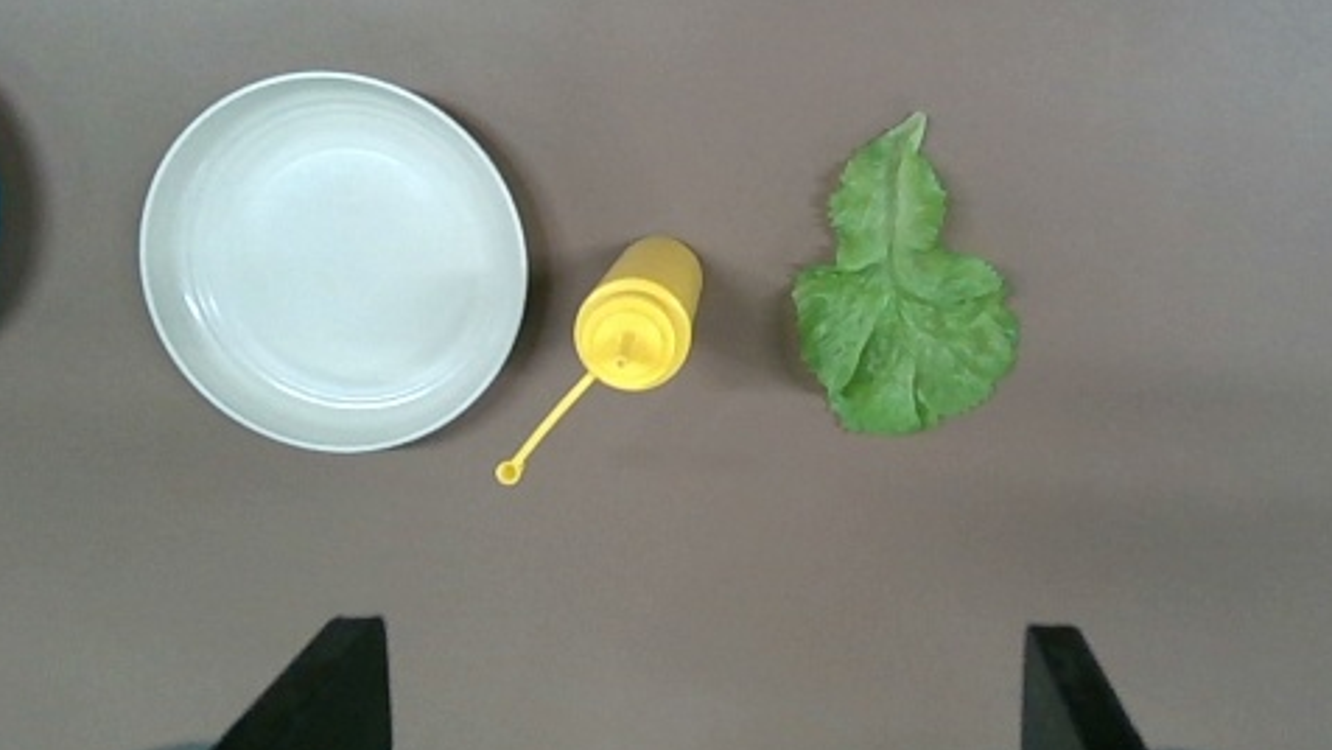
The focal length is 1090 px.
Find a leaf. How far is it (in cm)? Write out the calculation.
Location: (908, 323)
Edges: (840, 187), (951, 416)
Apparent span = sqrt((951 - 840)^2 + (416 - 187)^2) = 254 px
True span ≈ 13.9 cm
Depth = focal length * true span / apparent span = 1090 * 13.9 / 254 = 59.6 cm
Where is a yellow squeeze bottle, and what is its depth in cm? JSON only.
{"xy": [633, 323], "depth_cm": 43.5}
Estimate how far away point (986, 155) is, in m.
0.58
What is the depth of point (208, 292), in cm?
57.1
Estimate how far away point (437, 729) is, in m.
0.62
